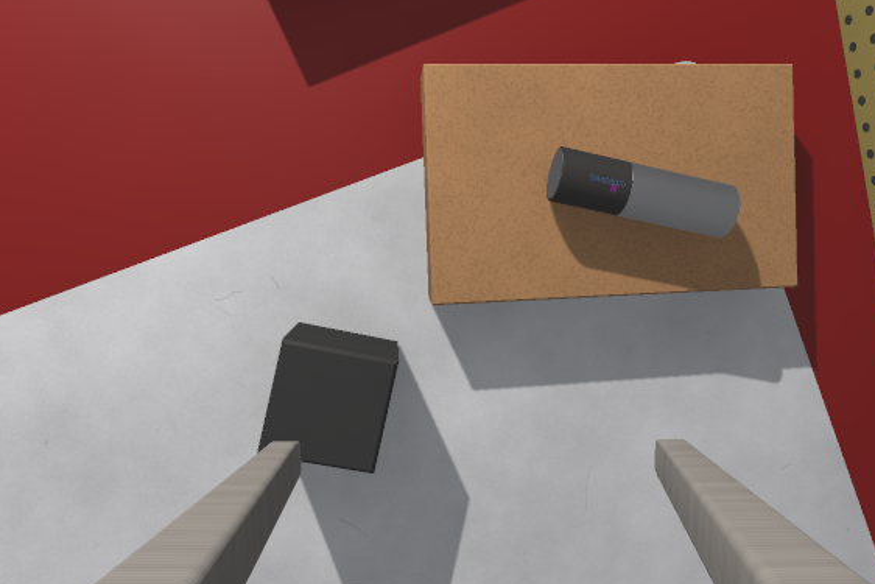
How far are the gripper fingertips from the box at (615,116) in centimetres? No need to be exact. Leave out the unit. 16
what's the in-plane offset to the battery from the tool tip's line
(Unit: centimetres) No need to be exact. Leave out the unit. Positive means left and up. (-6, +5)
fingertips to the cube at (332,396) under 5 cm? No.
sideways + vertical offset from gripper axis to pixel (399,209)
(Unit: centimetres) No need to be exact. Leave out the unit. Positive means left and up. (+3, +4)
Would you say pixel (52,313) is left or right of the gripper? left
